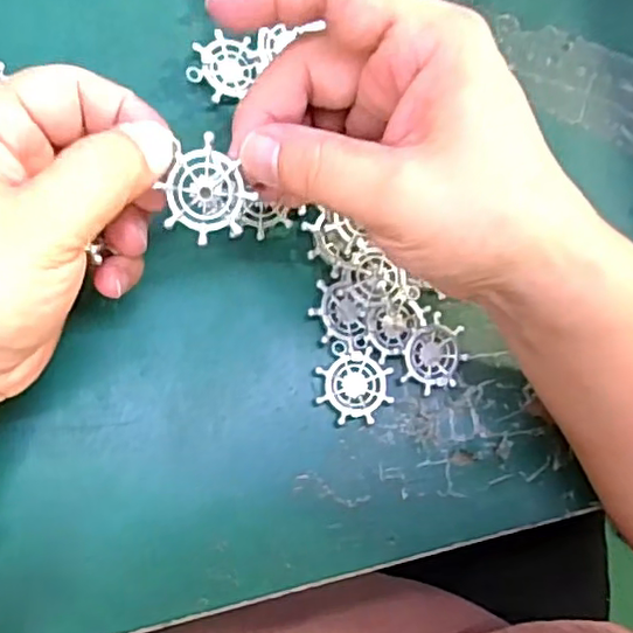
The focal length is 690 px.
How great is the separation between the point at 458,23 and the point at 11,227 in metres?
0.136

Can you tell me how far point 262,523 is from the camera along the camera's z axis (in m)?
0.271

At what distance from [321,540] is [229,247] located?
127 millimetres

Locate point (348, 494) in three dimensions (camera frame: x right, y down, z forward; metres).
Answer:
(0.013, 0.076, 0.279)

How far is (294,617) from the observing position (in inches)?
11.97

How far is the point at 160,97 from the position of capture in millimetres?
300

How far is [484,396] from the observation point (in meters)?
0.298

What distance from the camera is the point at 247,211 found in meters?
0.288

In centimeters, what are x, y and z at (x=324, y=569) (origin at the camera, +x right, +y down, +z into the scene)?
(0.3, 10.6, 27.2)

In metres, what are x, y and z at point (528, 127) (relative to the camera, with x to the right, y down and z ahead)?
(0.063, -0.053, 0.220)

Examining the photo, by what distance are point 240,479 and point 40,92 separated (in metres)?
0.153

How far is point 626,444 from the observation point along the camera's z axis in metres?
0.249

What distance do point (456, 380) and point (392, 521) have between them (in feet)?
0.217

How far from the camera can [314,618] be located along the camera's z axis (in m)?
0.302

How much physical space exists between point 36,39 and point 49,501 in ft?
0.611

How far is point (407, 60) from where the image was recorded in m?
0.212

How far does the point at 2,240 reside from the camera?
0.194m
